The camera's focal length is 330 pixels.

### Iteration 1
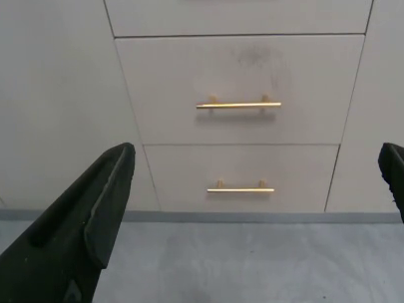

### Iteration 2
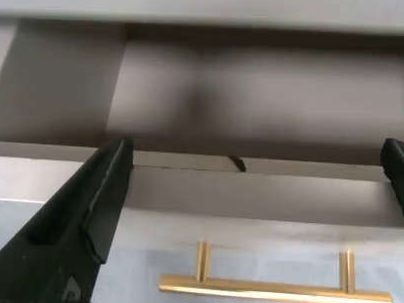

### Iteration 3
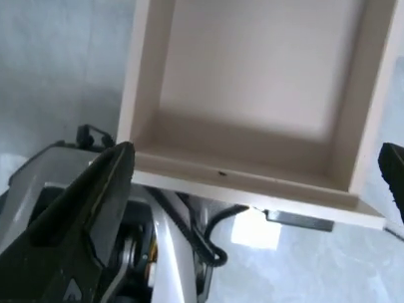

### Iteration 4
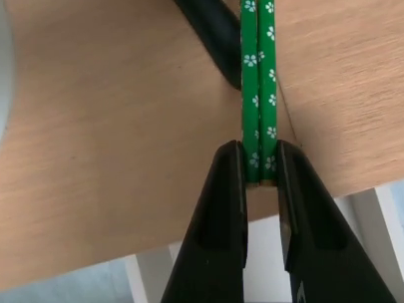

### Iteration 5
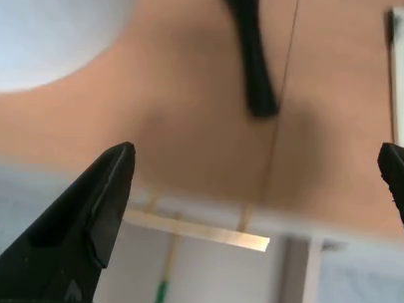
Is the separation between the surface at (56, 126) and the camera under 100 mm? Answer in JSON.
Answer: {"value": false}
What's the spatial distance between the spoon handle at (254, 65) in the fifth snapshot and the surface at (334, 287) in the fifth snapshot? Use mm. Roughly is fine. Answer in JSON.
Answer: {"value_mm": 879}
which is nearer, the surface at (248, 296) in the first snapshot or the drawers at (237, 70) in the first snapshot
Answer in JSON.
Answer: {"value": "drawers at (237, 70) in the first snapshot"}
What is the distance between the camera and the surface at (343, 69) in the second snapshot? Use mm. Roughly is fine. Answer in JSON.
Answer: {"value_mm": 311}
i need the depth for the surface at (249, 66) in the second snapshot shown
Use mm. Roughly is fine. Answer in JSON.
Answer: {"value_mm": 322}
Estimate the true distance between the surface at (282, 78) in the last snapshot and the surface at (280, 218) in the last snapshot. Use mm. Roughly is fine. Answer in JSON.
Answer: {"value_mm": 102}
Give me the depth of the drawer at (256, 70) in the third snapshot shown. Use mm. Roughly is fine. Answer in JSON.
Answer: {"value_mm": 580}
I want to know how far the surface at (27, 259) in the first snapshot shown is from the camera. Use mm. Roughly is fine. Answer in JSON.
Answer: {"value_mm": 78}
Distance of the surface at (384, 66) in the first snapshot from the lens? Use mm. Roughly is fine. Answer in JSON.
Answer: {"value_mm": 540}
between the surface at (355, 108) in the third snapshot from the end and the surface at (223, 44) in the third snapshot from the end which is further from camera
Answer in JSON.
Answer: {"value": "surface at (223, 44) in the third snapshot from the end"}
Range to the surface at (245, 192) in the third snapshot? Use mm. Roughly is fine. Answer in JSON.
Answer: {"value_mm": 433}
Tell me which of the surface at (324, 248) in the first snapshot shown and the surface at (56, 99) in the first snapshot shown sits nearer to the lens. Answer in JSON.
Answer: {"value": "surface at (56, 99) in the first snapshot shown"}
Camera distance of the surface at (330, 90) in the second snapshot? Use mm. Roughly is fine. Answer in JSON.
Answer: {"value_mm": 303}
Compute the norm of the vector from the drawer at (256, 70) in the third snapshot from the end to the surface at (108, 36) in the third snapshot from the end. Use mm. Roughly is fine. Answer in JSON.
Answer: {"value_mm": 533}
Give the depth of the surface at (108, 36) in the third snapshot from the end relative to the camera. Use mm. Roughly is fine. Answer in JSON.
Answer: {"value_mm": 939}
